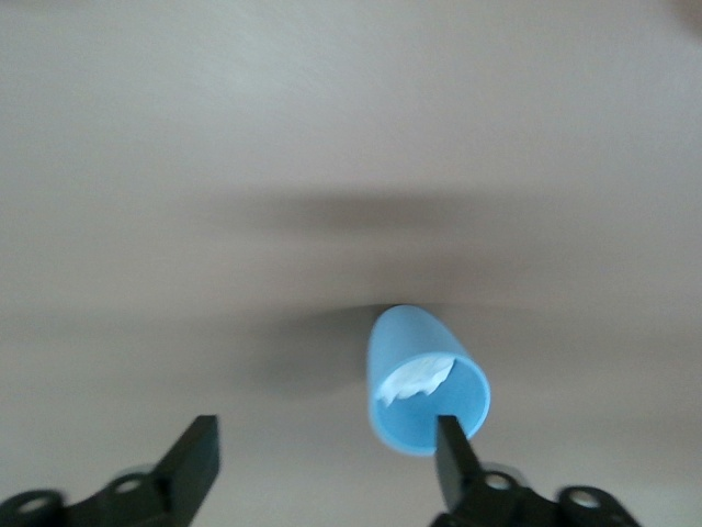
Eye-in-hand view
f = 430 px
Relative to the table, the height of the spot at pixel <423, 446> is 0.102m.
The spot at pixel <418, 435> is 0.093m above the table.
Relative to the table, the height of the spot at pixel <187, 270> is 0.000m.
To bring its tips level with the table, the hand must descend 0.196m.
